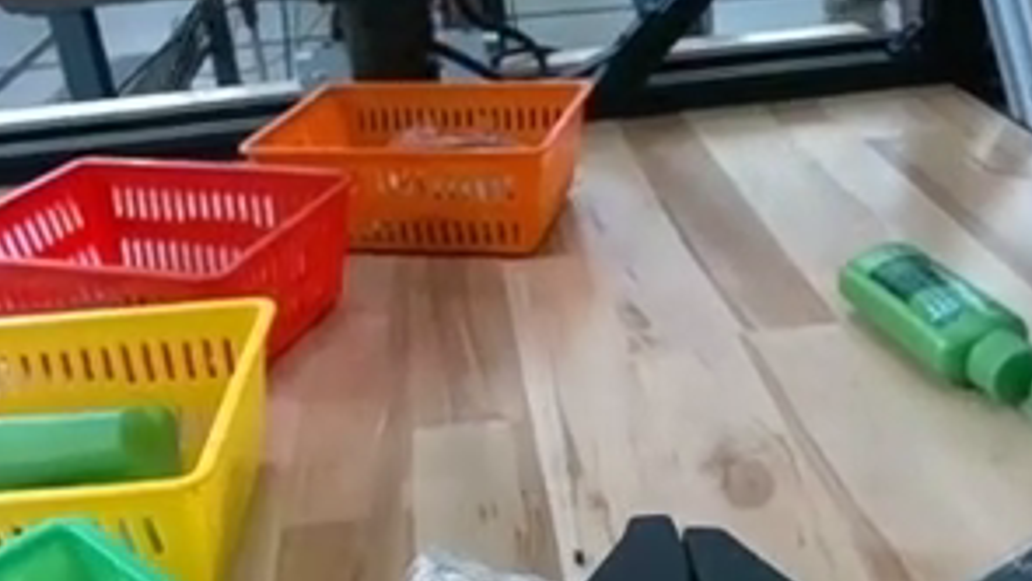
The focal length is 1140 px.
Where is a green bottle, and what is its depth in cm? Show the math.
Pixel: (928, 309)
Edges: (915, 358), (968, 283)
Apparent size = √((968 − 915)² + (358 − 283)²) = 92 px
Real size ≈ 4.2 cm
Depth = focal length × real size / apparent size = 1140 × 4.2 / 92 = 52.0 cm
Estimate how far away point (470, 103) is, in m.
0.717
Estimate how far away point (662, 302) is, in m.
0.580
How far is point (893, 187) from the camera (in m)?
0.691
